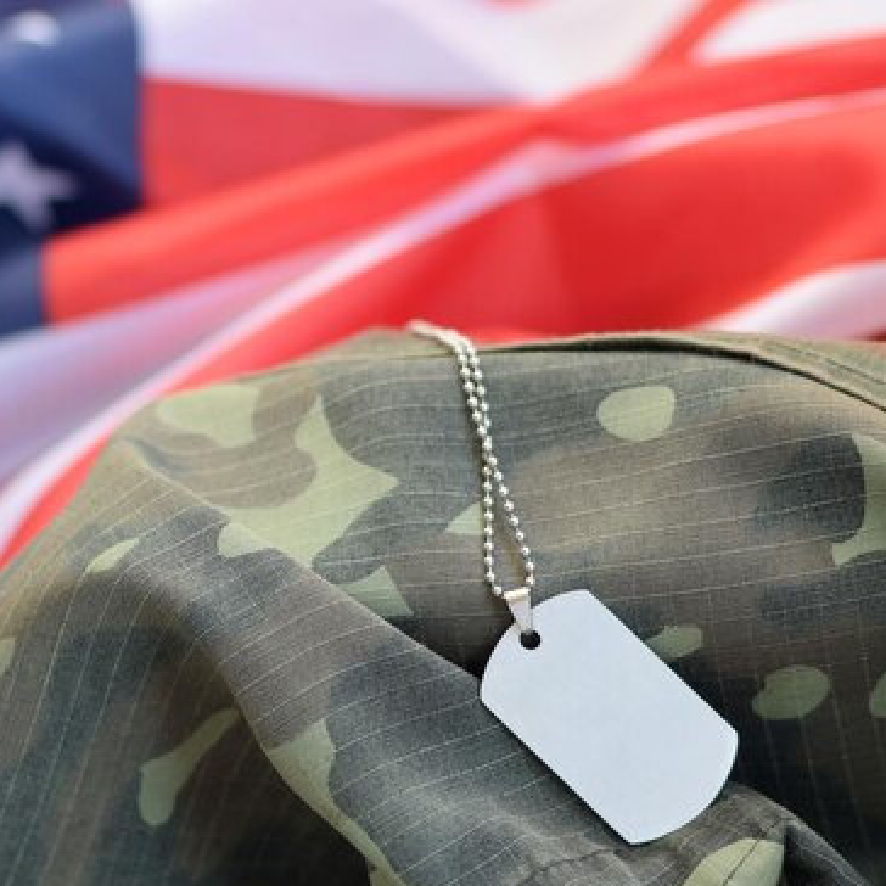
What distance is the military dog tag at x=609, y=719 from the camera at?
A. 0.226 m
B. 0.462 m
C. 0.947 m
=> B. 0.462 m
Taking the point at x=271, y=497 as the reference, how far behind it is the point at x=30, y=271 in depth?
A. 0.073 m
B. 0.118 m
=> B. 0.118 m
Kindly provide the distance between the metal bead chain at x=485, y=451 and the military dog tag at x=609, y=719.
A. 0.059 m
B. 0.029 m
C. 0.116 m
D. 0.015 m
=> A. 0.059 m
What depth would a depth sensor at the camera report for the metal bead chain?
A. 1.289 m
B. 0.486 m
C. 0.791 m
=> B. 0.486 m
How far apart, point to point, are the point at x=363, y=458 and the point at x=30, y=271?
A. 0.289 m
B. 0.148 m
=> B. 0.148 m
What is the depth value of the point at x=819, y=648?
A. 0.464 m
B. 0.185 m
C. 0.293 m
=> A. 0.464 m
